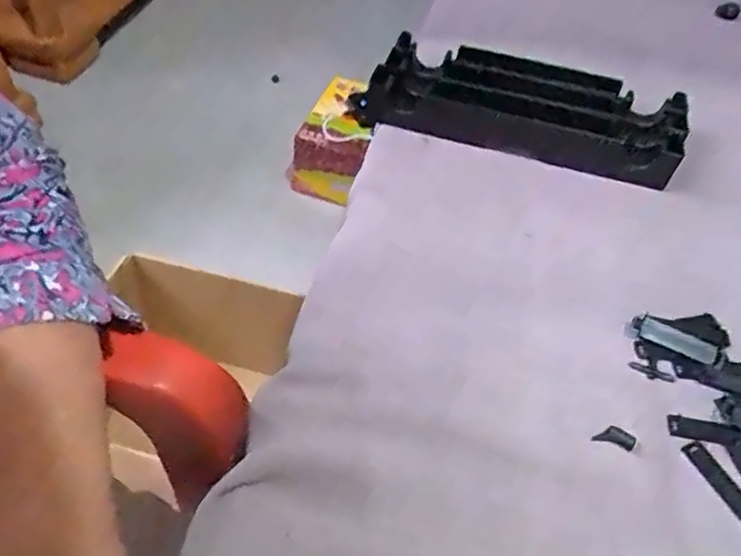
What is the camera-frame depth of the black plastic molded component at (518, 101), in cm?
43.7
